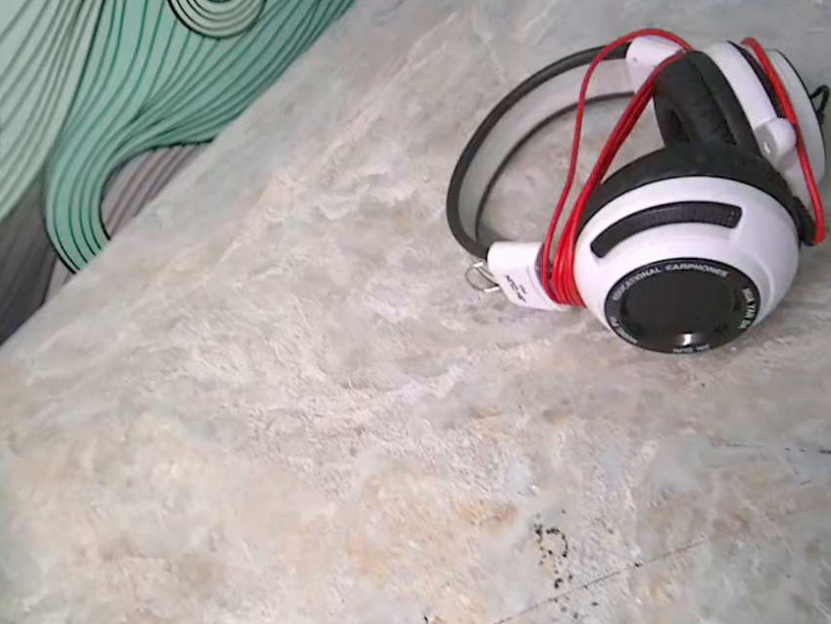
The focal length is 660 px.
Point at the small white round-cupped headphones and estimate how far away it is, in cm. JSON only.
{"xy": [677, 237], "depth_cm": 28.8}
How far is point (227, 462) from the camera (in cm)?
43.5
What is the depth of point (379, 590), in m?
0.356
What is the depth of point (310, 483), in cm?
40.3
